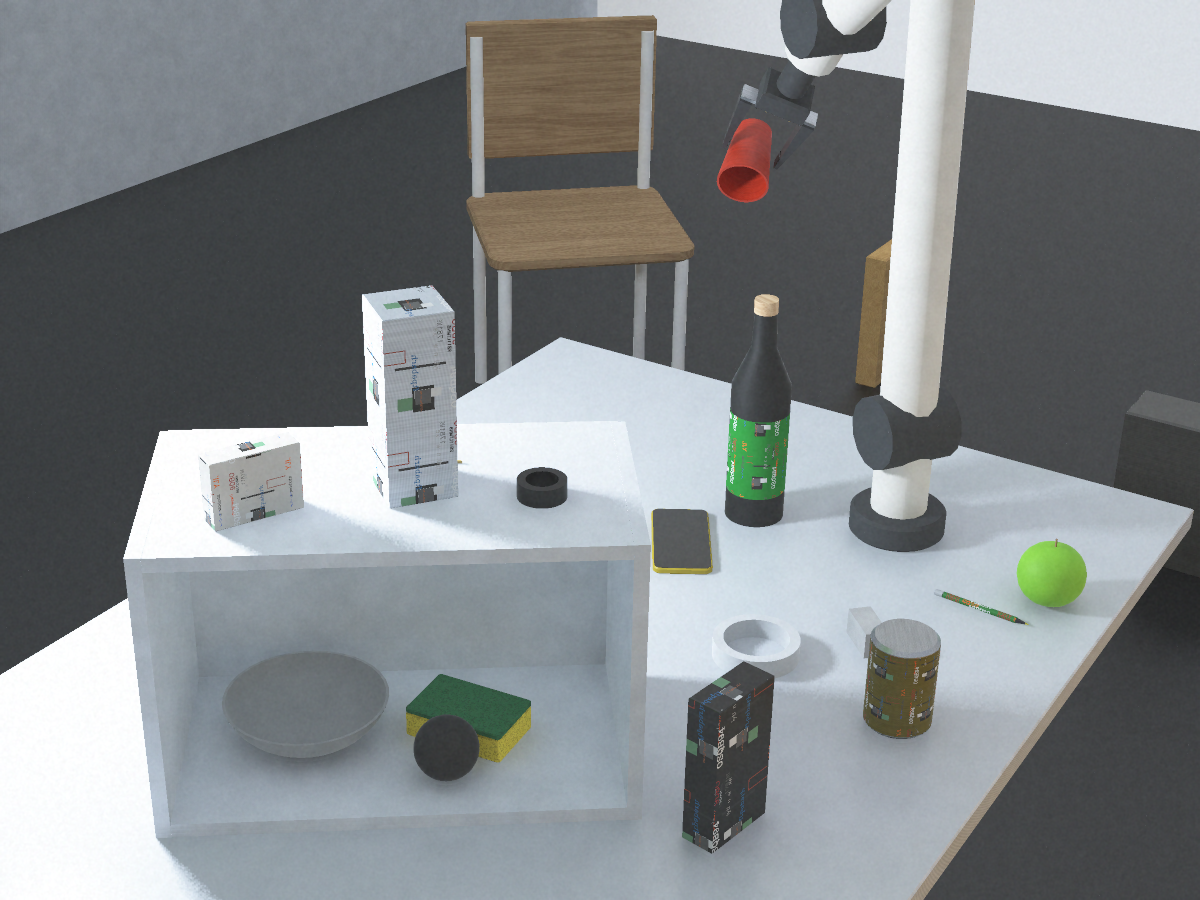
Operator: Does the ball near [446, 747] lie beyond 4.1 m of the camera?
A) No B) Yes
Robot: A)
Operator: What depth would a depth sensor at the camera report for the box near [411, 395]?
A) 0.92 m B) 0.49 m C) 3.22 m D) 1.72 m
Robot: D)
Operator: Which lies at a shorter distance from the camera: the spot at [586, 181] or the bottle near [759, 426]?
A) the spot at [586, 181] B) the bottle near [759, 426]
Robot: B)
Operator: How far away from the viewer does the spot at [856, 590] sit?
A) 1.28 m B) 2.26 m
Robot: B)
Operator: Distance, the box near [411, 395] to the bottle near [759, 426]?
A) 0.71 m B) 0.19 m C) 0.46 m D) 0.30 m
Robot: A)
Operator: Work out how far the spot at [56, 807] is from the camera's viewpoint.
A) 1.86 m B) 1.23 m
Robot: A)
Operator: Which has the larger depth value, the spot at [786, 387] or the spot at [189, 575]?
A) the spot at [786, 387] B) the spot at [189, 575]
Robot: A)
Operator: Measure the ball near [446, 747] to the spot at [856, 590], straight line.
A) 2.82 m B) 1.33 m C) 0.63 m
Robot: C)
